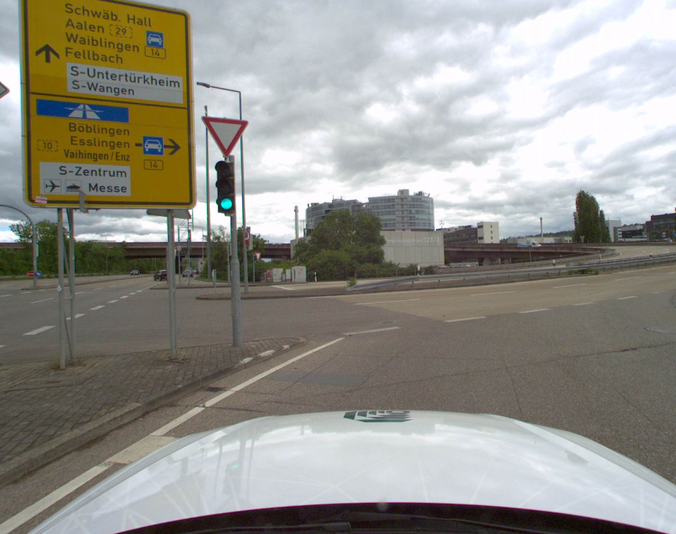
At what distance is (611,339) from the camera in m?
7.40

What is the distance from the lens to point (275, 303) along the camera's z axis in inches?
668

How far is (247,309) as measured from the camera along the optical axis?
49.8ft

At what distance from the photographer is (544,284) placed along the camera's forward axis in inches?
892

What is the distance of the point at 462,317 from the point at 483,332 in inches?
96.8

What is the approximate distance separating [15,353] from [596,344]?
36.1 ft

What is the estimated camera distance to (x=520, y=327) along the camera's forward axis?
9.10m

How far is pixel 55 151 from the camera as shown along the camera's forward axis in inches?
248

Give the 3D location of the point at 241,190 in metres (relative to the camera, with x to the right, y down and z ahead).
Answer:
(-5.25, -4.24, 22.97)

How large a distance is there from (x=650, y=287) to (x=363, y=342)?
1799cm

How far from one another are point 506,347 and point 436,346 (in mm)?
1248

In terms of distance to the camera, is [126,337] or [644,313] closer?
[126,337]

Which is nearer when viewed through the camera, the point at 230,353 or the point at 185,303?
the point at 230,353

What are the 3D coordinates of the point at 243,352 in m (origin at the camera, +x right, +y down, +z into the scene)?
(-1.54, 1.41, 6.97)

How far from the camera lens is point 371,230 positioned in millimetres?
78985

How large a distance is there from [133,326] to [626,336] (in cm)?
1212

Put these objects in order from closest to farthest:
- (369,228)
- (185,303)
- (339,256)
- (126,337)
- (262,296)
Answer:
(126,337)
(185,303)
(262,296)
(339,256)
(369,228)

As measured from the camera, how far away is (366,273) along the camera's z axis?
46940 millimetres

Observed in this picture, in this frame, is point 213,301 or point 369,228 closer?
point 213,301

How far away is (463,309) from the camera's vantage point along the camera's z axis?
12936mm

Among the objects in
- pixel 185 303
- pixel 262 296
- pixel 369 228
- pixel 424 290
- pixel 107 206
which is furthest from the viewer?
pixel 369 228

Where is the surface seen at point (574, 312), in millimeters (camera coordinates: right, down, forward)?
(7035, 1327, 11433)

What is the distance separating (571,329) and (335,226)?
6980 centimetres
